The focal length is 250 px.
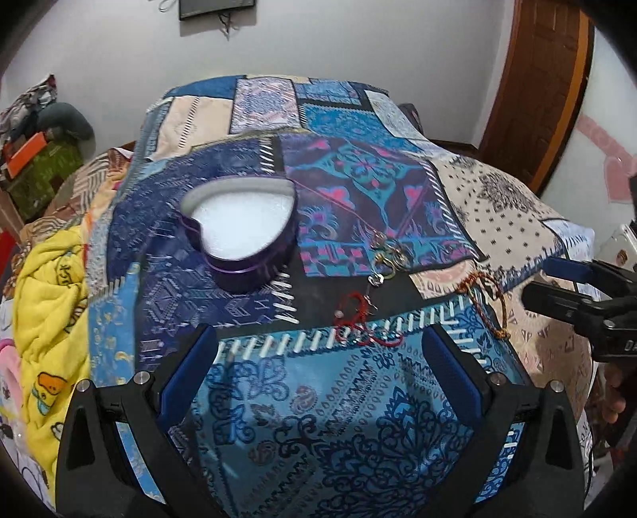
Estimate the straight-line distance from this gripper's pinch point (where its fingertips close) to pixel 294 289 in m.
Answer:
0.044

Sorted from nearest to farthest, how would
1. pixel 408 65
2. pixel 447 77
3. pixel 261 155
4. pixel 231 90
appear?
pixel 261 155 < pixel 231 90 < pixel 408 65 < pixel 447 77

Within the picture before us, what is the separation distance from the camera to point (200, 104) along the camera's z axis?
1.566 feet

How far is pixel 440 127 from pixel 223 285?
2.068 meters

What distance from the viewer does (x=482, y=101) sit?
4.620 feet

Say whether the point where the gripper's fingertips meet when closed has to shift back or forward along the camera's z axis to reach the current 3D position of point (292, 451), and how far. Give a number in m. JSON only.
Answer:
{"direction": "back", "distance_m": 0.032}

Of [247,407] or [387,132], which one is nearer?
[247,407]

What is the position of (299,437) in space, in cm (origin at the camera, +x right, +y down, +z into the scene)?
(-1.0, 9.6, 10.4)

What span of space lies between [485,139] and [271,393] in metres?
2.328

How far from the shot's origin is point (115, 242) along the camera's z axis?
18.9cm

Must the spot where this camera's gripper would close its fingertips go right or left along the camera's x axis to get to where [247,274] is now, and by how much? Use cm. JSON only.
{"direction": "left", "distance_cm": 4.6}

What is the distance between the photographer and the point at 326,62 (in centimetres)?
108.3

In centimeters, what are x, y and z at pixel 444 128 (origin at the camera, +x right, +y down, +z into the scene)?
(101.9, -104.6, 161.7)

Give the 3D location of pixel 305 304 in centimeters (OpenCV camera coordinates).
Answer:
(-0.9, 3.2, 16.2)

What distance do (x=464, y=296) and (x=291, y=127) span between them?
46.8 centimetres

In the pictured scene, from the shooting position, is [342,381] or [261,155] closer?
[342,381]

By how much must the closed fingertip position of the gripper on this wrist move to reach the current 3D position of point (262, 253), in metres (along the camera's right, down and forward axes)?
(-0.036, -0.037, 0.020)

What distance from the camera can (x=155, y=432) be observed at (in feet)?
0.134

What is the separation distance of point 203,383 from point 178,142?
48.9 cm

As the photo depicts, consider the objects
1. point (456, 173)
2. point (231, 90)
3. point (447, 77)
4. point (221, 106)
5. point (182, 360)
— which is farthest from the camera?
point (447, 77)

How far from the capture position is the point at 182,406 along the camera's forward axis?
0.066 m

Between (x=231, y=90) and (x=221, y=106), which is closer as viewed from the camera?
(x=221, y=106)

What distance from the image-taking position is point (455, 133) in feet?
5.461

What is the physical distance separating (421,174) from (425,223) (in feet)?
0.235

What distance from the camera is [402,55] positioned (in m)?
1.093

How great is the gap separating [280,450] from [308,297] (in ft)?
0.334

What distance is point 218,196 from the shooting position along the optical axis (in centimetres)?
19.6
